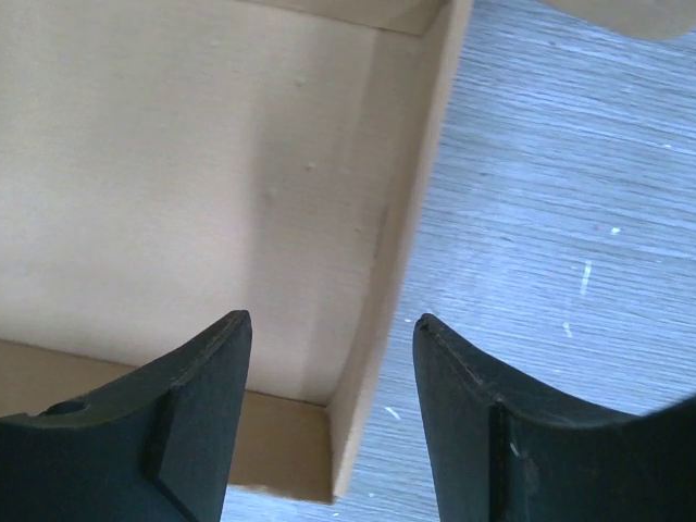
Who is nearer to the camera, the spot at column 109, row 115 or the spot at column 364, row 434? Reply in plain English.
Answer:
Closer: the spot at column 109, row 115
Estimate the distance from the camera to the spot at column 271, row 162. [centimeters] Reply in plain English.
Answer:
Close to 21.1 cm.
camera to the spot at column 77, row 119 distance pls
[centimeters] Reply in plain English.
Answer:
Its depth is about 20.7 cm.
Tell me the distance from the viewpoint to the spot at column 5, row 44. [centimeters] Reply in plain English.
Answer:
Close to 20.0 cm.
How far would I have to move to get from the spot at column 364, row 434 to the spot at column 5, row 44 in a straight line in centimeters? Reply in plain English.
Answer:
Estimated: 24.7 cm.
Guess how far the spot at column 531, row 457 is from the lens. [centimeters] Reply in plain English.
Answer:
Its depth is about 6.0 cm.
How far into the scene is the spot at column 383, row 218, counting from the camera in centimeters? Reply in plain English.
Answer:
Roughly 21.6 cm from the viewpoint.
